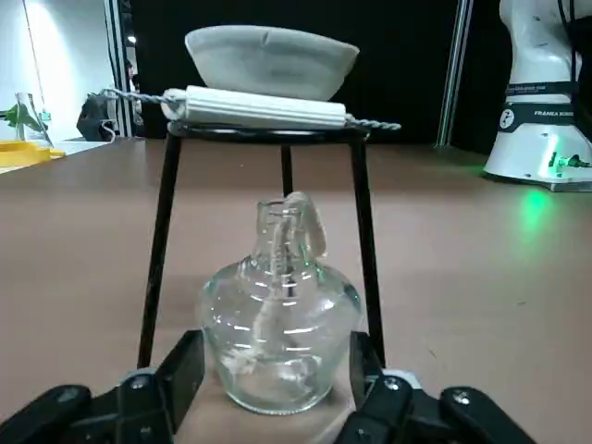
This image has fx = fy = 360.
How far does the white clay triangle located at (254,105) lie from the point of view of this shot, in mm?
About 110 millimeters.
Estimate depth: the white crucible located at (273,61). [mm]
About 111 millimeters.
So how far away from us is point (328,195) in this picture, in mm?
About 562 millimeters.
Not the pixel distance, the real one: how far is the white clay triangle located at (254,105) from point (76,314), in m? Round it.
About 0.20 meters.
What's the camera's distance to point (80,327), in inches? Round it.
About 9 inches.
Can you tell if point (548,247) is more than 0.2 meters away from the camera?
Yes.
